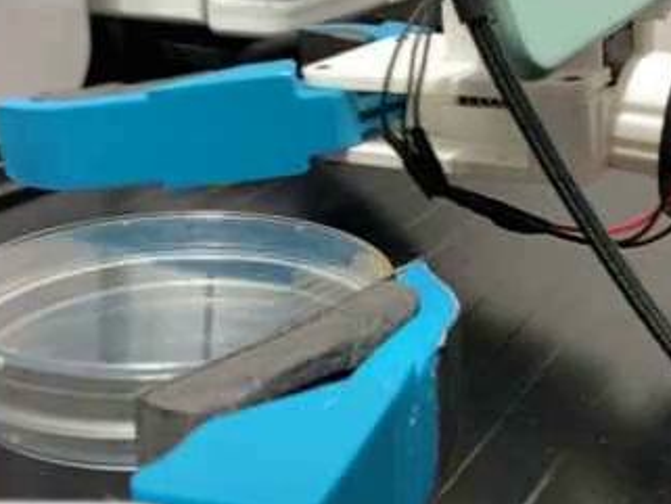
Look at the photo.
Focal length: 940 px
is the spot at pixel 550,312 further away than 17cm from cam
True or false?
true
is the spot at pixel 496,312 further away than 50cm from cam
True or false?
false
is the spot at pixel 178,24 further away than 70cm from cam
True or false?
false
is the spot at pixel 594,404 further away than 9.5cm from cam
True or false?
true
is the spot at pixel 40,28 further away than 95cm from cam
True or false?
false
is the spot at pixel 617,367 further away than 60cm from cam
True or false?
false
